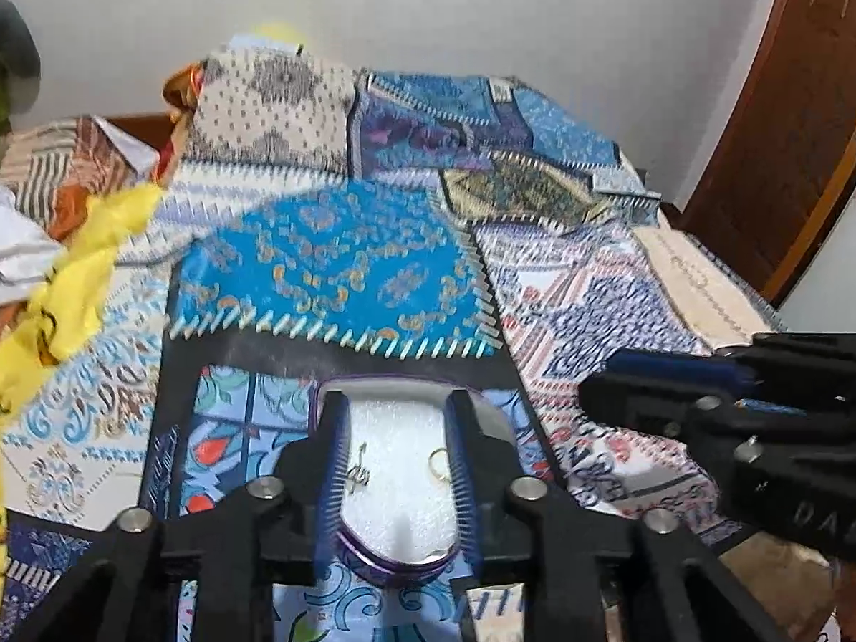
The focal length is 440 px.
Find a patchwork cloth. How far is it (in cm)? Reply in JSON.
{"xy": [356, 264], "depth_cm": 31.6}
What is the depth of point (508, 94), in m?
0.80
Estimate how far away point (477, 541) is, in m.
0.07
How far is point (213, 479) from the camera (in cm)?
18.2
